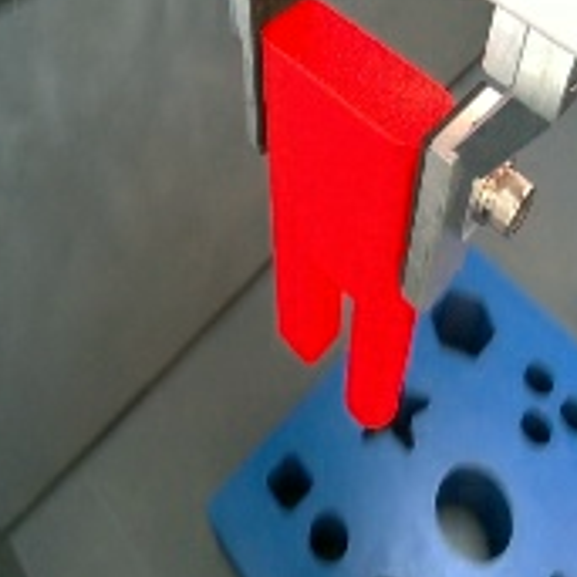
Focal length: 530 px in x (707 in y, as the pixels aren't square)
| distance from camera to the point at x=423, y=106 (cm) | 12.3 |
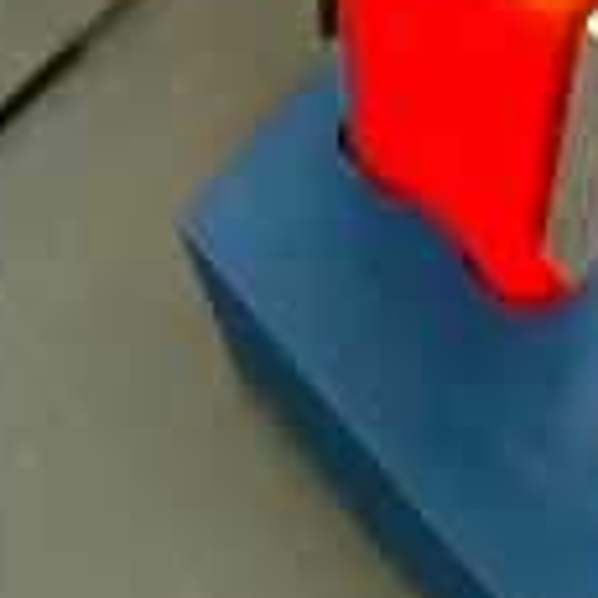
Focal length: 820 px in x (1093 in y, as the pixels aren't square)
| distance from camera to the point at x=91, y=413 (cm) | 22.2 |
